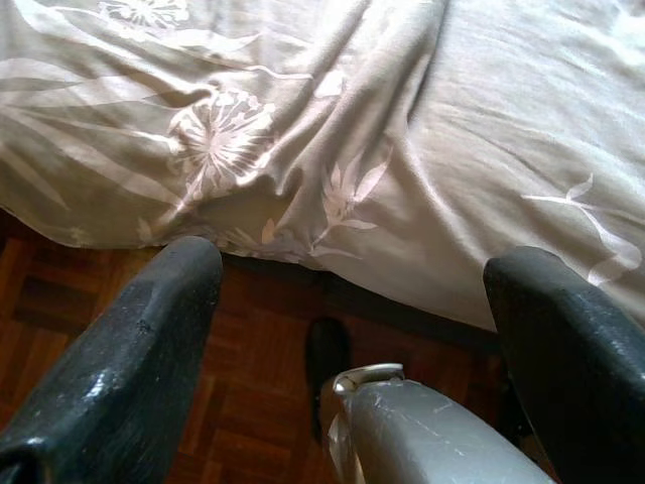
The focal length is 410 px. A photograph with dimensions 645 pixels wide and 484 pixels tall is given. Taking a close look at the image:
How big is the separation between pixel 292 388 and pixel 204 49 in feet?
1.842

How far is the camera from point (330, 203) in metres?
0.280

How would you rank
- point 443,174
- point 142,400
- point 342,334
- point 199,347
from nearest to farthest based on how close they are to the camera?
1. point 142,400
2. point 199,347
3. point 443,174
4. point 342,334

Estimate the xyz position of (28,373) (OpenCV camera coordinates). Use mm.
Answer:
(-488, 221, 679)

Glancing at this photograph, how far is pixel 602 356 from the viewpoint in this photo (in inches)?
2.45

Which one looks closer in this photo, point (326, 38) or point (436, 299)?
point (326, 38)

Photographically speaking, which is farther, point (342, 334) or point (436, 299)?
point (342, 334)

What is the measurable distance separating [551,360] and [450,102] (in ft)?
0.785

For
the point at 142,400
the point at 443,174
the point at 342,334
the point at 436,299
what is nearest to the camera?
the point at 142,400

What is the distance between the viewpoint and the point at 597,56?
28.4cm

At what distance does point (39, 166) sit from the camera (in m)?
0.297

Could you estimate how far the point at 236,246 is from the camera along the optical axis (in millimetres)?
324

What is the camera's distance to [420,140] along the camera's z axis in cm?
27.4

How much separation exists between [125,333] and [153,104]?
0.257m

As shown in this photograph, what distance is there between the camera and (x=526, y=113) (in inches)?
10.85

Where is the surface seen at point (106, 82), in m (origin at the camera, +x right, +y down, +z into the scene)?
(-0.147, -0.110, 0.278)

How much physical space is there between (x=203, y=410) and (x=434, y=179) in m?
0.600

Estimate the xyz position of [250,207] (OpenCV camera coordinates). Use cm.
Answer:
(-4.9, -2.4, 28.4)

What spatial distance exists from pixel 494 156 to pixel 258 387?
0.565 meters

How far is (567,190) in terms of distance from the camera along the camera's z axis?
268 mm

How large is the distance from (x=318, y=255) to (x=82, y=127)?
0.621ft

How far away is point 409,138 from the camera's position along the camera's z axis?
274mm

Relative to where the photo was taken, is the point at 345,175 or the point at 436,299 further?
the point at 436,299
